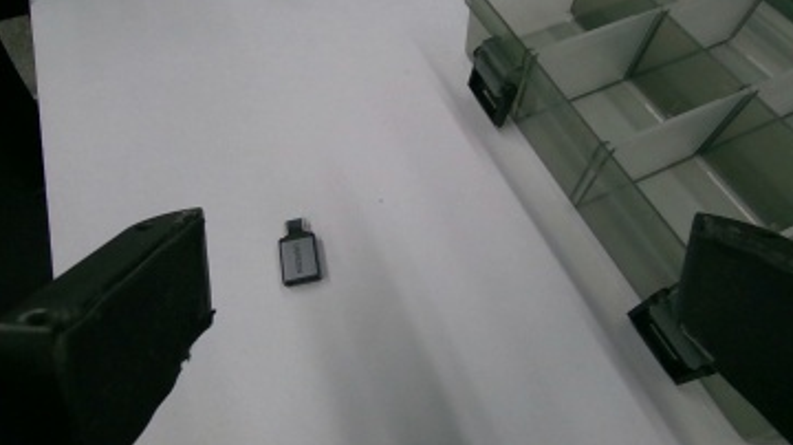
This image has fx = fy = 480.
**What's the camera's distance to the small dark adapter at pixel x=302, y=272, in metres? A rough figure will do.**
0.18 metres

